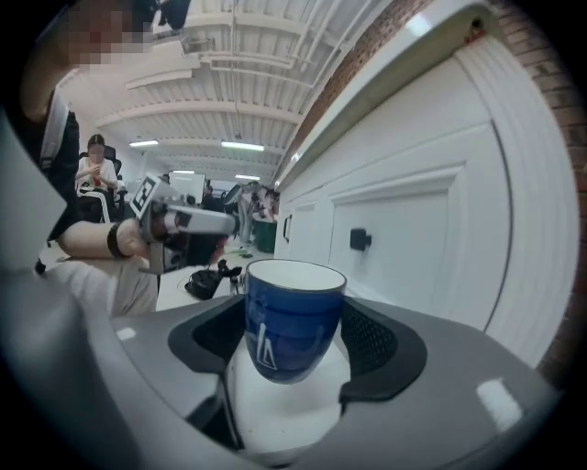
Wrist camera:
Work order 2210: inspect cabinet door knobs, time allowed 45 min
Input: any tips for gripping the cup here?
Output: Hold it gently but securely around the sides and keep it upright, since it may be breakable and could slip.
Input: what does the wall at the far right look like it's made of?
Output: It looks like it's made of brick.
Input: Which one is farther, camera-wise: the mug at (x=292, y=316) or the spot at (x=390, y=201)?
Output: spot at (x=390, y=201)
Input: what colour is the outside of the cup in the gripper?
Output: The outside of the cup is dark blue.
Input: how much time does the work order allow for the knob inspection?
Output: The work order allows 45 min.
